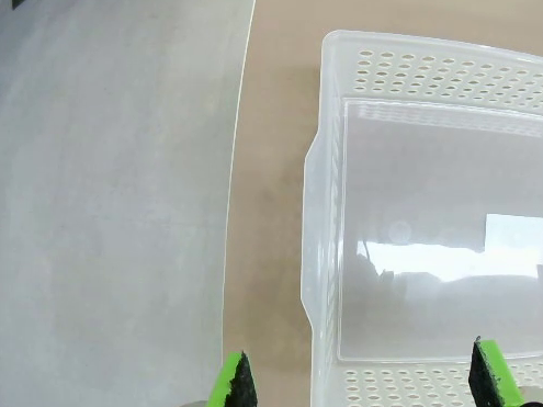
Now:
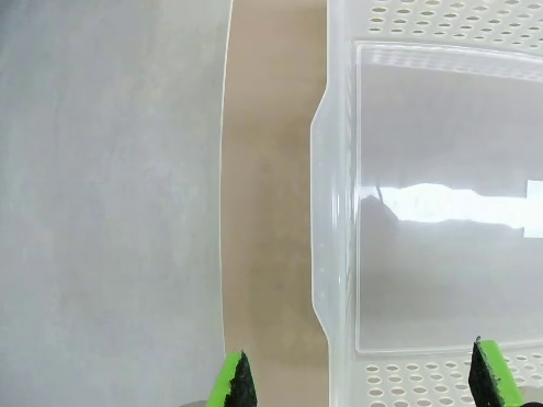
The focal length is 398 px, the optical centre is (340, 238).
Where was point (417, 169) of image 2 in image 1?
[392, 204]
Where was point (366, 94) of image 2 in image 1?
[352, 141]
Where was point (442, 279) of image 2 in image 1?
[414, 298]
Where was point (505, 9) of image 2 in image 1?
[463, 69]
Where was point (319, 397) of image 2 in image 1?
[304, 403]
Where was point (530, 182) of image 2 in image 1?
[490, 216]
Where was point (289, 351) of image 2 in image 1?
[278, 358]
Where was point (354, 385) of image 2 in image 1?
[335, 384]
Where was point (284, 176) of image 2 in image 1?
[281, 206]
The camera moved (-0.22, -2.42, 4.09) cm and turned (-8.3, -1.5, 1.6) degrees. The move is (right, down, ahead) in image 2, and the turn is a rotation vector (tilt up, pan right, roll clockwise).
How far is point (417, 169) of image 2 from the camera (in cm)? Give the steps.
Match in image 1: (392, 204)
Lens distortion: small
Without the rotation = (392, 204) rotated by (8.3, 1.5, -1.6) degrees = (402, 143)
Parallax in y = 143 - 169 = -26 px
Pixels from centre = 143 - 238 = -95 px
Depth = (focal length · move down - pixels from centre · move ahead) / parallax = (398 · (-2.42) - (-95) · 4.09) / (-26) = (-963.16 - (-388.55)) / (-26) = -574.61 / (-26) = 22.1 cm
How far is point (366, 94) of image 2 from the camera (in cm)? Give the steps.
Match in image 1: (352, 141)
Lens distortion: too large to triangulate
Depth ≈ 21.8 cm
